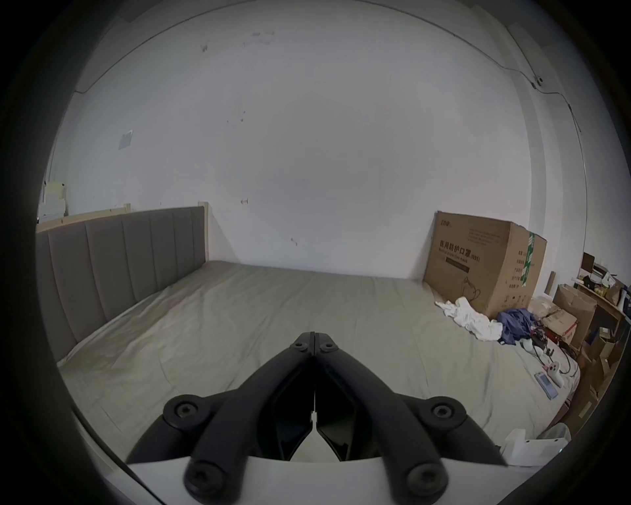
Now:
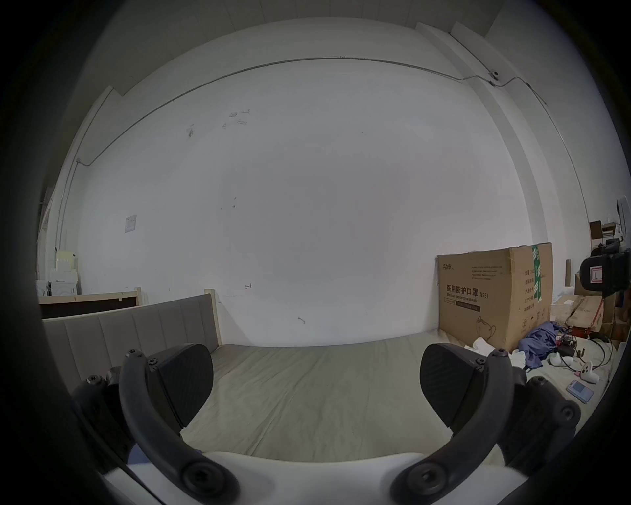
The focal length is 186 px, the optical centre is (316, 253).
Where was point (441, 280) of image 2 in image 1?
[436, 234]
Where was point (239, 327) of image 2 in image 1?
[228, 243]
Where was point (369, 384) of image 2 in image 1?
[356, 313]
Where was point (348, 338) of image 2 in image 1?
[337, 268]
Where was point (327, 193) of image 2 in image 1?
[343, 121]
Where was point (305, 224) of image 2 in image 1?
[314, 146]
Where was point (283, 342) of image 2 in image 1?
[272, 263]
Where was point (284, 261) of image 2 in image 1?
[286, 179]
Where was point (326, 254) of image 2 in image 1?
[331, 180]
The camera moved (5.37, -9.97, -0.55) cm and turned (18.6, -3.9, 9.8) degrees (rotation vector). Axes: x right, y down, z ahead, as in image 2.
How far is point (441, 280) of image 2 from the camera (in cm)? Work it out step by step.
Match in image 1: (436, 234)
Lens distortion: too large to triangulate
Depth by eye ≈ 102.9 cm
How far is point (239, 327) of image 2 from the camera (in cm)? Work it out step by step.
Match in image 1: (228, 243)
Lens distortion: too large to triangulate
Depth by eye ≈ 111.6 cm
